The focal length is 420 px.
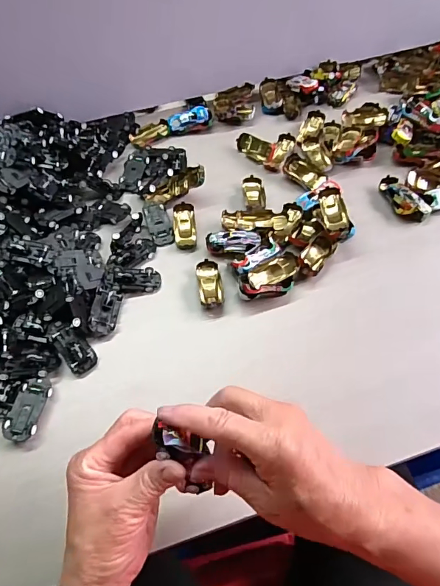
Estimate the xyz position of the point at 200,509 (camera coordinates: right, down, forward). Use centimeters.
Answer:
(-2.0, 21.1, 41.6)

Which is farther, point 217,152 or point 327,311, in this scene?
point 217,152

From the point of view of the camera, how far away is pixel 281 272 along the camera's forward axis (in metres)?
0.495

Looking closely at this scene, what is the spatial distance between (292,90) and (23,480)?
2.142 feet

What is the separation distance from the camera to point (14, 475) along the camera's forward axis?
1.306 feet

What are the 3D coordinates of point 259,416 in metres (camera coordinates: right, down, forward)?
(0.025, 0.080, 0.276)

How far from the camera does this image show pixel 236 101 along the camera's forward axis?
0.676m

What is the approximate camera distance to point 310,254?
0.504 m

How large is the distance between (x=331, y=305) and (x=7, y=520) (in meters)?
0.390

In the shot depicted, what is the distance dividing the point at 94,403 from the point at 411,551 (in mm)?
308

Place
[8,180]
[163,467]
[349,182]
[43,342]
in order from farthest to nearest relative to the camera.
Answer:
[349,182]
[8,180]
[43,342]
[163,467]

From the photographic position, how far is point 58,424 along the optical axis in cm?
42.4

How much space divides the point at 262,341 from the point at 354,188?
25.8 centimetres

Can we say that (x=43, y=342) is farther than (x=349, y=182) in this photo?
No

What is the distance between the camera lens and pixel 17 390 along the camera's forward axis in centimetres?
42.7

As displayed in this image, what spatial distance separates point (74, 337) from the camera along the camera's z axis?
0.455 meters

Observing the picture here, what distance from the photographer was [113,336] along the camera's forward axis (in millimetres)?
471

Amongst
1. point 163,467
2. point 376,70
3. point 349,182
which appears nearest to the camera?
point 163,467

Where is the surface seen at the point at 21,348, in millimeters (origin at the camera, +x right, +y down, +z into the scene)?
(-214, 60, 449)

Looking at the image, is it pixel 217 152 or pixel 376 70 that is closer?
pixel 217 152

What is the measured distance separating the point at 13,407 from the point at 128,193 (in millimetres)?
313

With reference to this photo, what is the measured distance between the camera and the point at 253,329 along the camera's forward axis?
48.0 cm
